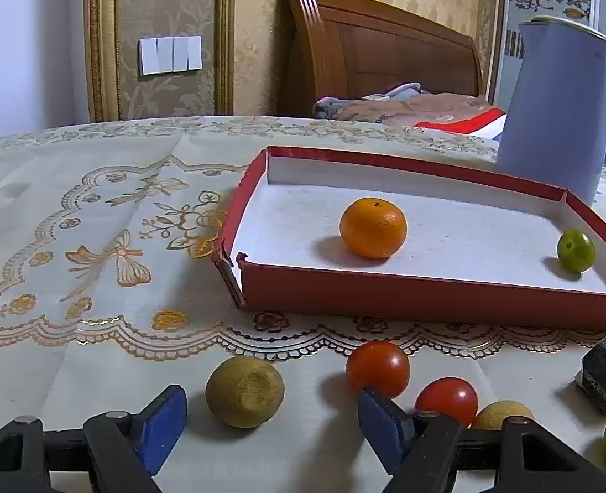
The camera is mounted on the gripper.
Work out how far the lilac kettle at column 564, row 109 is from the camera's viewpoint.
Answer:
Approx. 39.7 cm.
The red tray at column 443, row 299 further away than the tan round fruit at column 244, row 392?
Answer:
Yep.
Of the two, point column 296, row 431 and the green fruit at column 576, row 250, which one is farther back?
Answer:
The green fruit at column 576, row 250.
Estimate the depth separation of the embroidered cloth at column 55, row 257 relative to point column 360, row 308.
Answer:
Approx. 3.6 cm.
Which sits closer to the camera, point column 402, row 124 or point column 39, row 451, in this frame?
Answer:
Point column 39, row 451.
